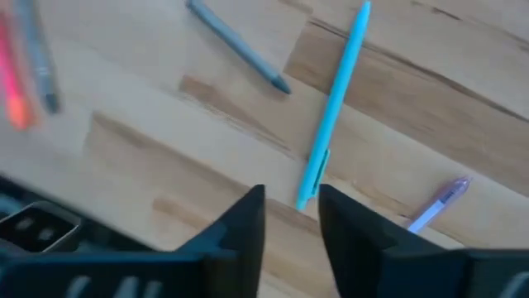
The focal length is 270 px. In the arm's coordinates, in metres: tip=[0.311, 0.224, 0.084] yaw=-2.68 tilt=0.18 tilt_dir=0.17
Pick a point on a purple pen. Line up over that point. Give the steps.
Purple pen: pixel (438, 204)
Where the gripper would land: (306, 138)
Error right in the image ≈ 0.099 m
Error up in the image ≈ -0.046 m
Image right, in the arm's axes = (cos(yaw), sin(yaw)) = (cos(-2.68), sin(-2.68)) = (-0.895, -0.445)
Image up, in the arm's axes = (-sin(yaw), cos(yaw)) = (0.445, -0.895)
Move = error right * image right + error up * image up = 0.099 * (-0.895, -0.445) + (-0.046) * (0.445, -0.895) = (-0.109, -0.003) m
New position = tip + move = (0.311, 0.224) + (-0.109, -0.003) = (0.202, 0.221) m
Distance to move = sqrt((-0.109)^2 + (-0.003)^2) = 0.109 m
Lined up already (within 0.02 m)? 0.109 >= 0.02, so no
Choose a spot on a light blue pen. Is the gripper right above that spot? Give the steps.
Light blue pen: pixel (332, 106)
Where the gripper would land: (306, 138)
Error right in the image ≈ 0.017 m
Error up in the image ≈ 0.024 m
Image right, in the arm's axes = (cos(yaw), sin(yaw)) = (cos(-2.68), sin(-2.68)) = (-0.895, -0.445)
Image up, in the arm's axes = (-sin(yaw), cos(yaw)) = (0.445, -0.895)
Move = error right * image right + error up * image up = 0.017 * (-0.895, -0.445) + 0.024 * (0.445, -0.895) = (-0.005, -0.029) m
New position = tip + move = (0.311, 0.224) + (-0.005, -0.029) = (0.306, 0.195) m
Distance to move = sqrt((-0.005)^2 + (-0.029)^2) = 0.029 m
Lined up (within 0.02 m)? 0.029 >= 0.02, so no
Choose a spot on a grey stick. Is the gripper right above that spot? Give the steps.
Grey stick: pixel (238, 46)
Where the gripper would land: (306, 138)
Error right in the image ≈ -0.048 m
Error up in the image ≈ 0.062 m
Image right, in the arm's axes = (cos(yaw), sin(yaw)) = (cos(-2.68), sin(-2.68)) = (-0.895, -0.445)
Image up, in the arm's axes = (-sin(yaw), cos(yaw)) = (0.445, -0.895)
Move = error right * image right + error up * image up = -0.048 * (-0.895, -0.445) + 0.062 * (0.445, -0.895) = (0.071, -0.034) m
New position = tip + move = (0.311, 0.224) + (0.071, -0.034) = (0.382, 0.190) m
Distance to move = sqrt(0.071^2 + (-0.034)^2) = 0.079 m
Lined up (within 0.02 m)? 0.079 >= 0.02, so no
